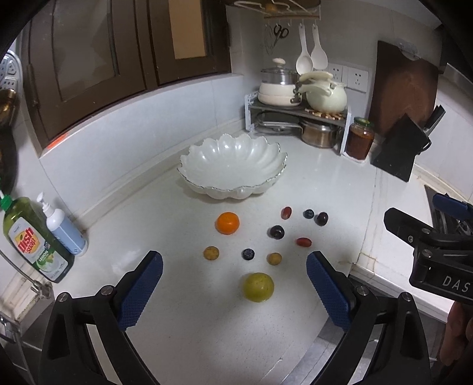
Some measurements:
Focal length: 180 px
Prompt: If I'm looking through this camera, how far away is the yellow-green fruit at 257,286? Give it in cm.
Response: 24.2 centimeters

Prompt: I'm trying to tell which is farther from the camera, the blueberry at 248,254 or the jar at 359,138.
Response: The jar

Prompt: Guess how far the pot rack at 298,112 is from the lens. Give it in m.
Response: 0.553 meters

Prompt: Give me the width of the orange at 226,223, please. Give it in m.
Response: 0.049 meters

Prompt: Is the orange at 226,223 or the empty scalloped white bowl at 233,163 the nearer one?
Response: The orange

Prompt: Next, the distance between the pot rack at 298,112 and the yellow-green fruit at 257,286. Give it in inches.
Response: 22.2 inches

